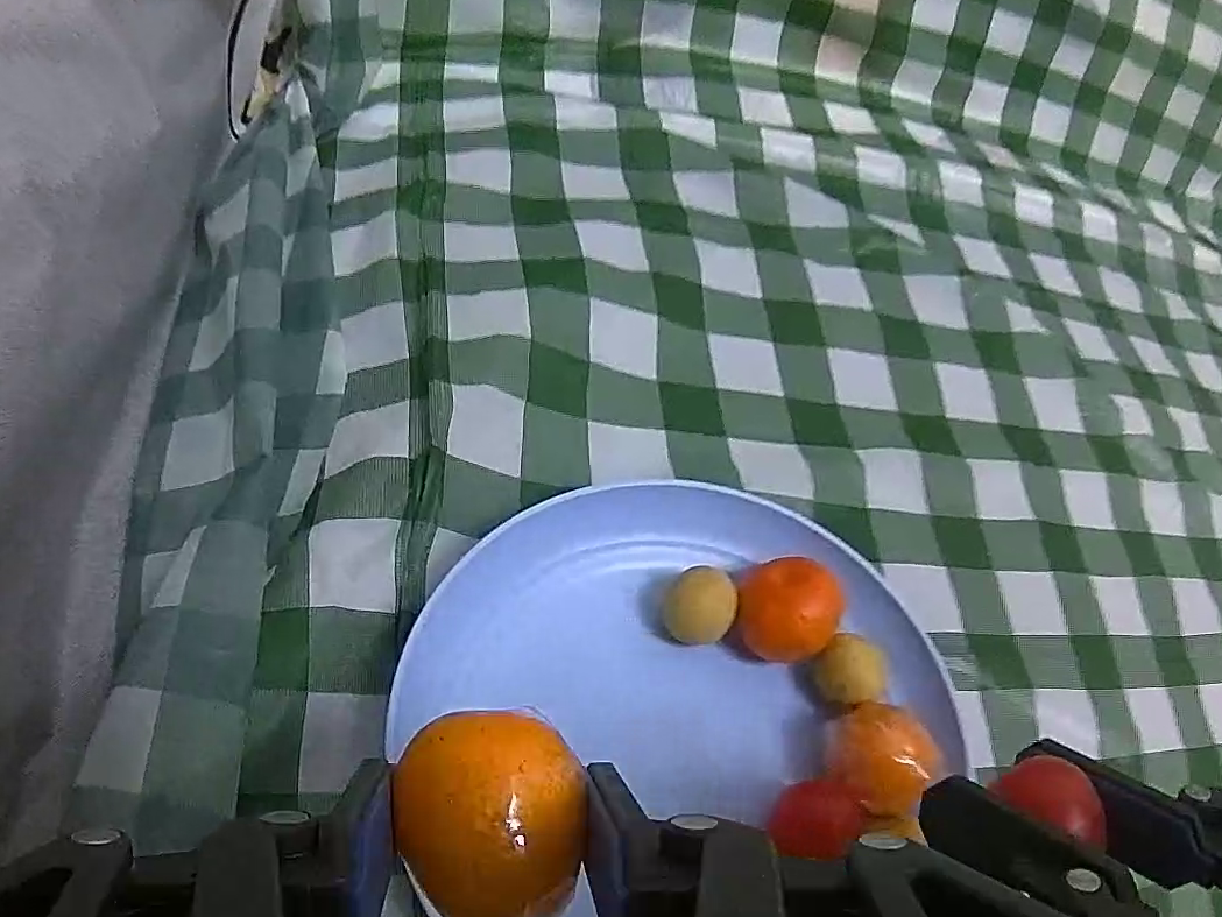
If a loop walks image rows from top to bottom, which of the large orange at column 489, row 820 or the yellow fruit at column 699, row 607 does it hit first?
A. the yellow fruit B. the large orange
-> A
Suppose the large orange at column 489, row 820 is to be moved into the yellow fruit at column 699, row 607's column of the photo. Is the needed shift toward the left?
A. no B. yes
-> A
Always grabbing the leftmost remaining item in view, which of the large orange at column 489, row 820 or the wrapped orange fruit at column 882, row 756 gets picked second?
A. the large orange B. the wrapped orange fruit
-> B
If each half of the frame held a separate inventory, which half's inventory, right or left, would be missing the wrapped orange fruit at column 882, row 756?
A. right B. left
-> B
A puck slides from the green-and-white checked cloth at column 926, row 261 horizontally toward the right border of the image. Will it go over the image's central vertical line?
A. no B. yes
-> A
